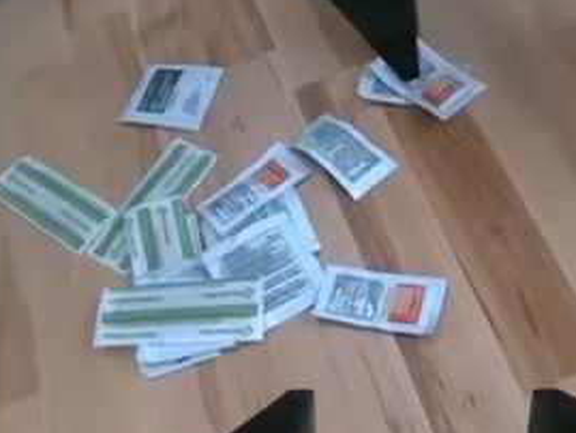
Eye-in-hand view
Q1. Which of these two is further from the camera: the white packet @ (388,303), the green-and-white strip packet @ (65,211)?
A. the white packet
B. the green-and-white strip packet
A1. B

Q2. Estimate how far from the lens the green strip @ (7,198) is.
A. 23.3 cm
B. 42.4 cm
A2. B

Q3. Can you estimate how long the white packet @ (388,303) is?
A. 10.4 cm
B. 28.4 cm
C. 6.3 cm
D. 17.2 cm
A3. C

